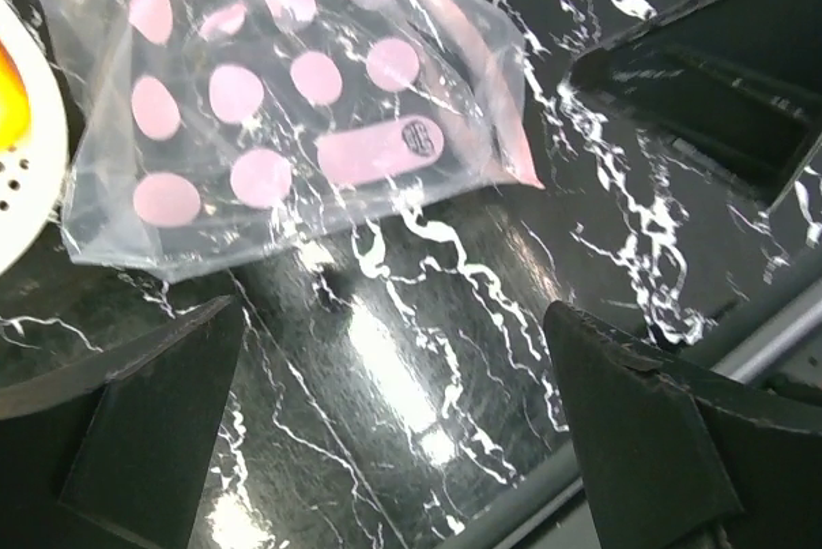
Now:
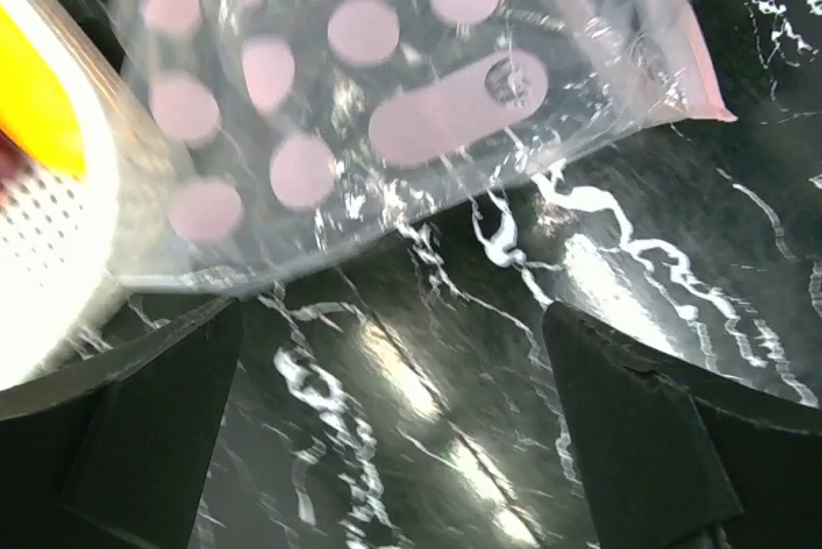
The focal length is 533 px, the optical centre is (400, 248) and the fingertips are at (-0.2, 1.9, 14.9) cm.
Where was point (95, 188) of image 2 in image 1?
[38, 165]
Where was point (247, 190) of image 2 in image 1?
[203, 187]
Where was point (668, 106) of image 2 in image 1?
[508, 172]
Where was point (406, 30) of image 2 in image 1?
[346, 86]
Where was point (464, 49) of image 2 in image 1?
[386, 108]
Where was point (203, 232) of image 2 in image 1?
[164, 218]
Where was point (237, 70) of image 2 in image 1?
[204, 86]
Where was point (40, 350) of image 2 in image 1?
out of view
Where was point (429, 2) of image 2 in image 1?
[365, 69]
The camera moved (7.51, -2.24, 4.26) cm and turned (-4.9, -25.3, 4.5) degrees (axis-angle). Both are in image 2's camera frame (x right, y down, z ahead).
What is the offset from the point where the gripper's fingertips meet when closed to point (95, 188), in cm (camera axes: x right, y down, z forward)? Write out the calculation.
In image 1: (38, 165)
Lens distortion: small
Corrected for the turn = (38, 165) rotated by (4.9, 25.3, -4.5) degrees = (308, 151)
Shift in x = 308 - 95 = 213 px
Pixels from centre = 308 - 400 = -92 px
Depth = (focal length * move right - pixels from centre * move ahead) / shift = (533 * 7.51 - (-92) * 4.26) / 213 = (4002.83 - (-391.92)) / 213 = 4394.75 / 213 = 20.6 cm
Right of the camera = (x - centre x) * depth / focal length = (95 - 400) * 20.6 / 533 = -11.8 cm
Down from the camera = (y - centre y) * depth / focal length = (188 - 248) * 20.6 / 533 = -2.3 cm
From the fingertips = (right, down, depth) - fingertips = (-11.8, -2.3, 20.6) - (-0.2, 1.9, 14.9) = (-11.6, -4.2, 5.7) cm
Between the fingers? no
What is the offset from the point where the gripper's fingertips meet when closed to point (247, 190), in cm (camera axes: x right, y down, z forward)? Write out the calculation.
In image 1: (203, 187)
Lens distortion: small
Corrected for the turn = (203, 187) rotated by (4.9, 25.3, -4.5) degrees = (440, 151)
Shift in x = 440 - 247 = 193 px
Pixels from centre = 440 - 400 = 40 px
Depth = (focal length * move right - pixels from centre * move ahead) / shift = (533 * 7.51 - 40 * 4.26) / 193 = (4002.83 - 170.4) / 193 = 3832.43 / 193 = 19.9 cm
Right of the camera = (x - centre x) * depth / focal length = (247 - 400) * 19.9 / 533 = -5.7 cm
Down from the camera = (y - centre y) * depth / focal length = (190 - 248) * 19.9 / 533 = -2.2 cm
From the fingertips = (right, down, depth) - fingertips = (-5.7, -2.2, 19.9) - (-0.2, 1.9, 14.9) = (-5.5, -4.1, 5.0) cm
Between the fingers? no
